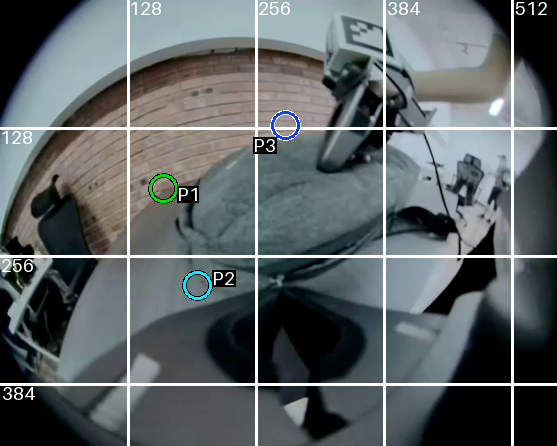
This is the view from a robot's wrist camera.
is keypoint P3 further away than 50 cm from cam Yes
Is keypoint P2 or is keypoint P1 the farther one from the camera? Keypoint P1
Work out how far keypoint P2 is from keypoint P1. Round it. Roughly 73 cm
